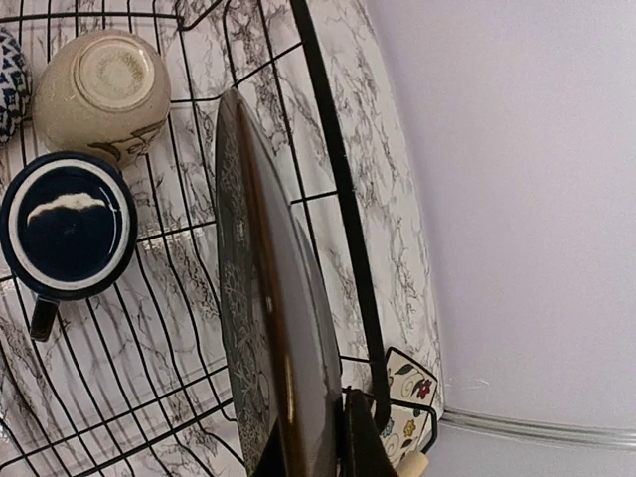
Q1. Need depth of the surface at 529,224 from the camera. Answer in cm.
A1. 49.9 cm.

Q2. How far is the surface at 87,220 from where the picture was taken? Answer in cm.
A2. 15.7 cm.

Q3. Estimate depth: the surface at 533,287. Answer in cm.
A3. 51.4 cm.

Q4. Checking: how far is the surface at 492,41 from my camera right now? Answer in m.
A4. 0.453 m.

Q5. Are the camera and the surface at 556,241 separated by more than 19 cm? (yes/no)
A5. Yes.

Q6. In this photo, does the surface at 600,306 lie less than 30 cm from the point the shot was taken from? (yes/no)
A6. No.

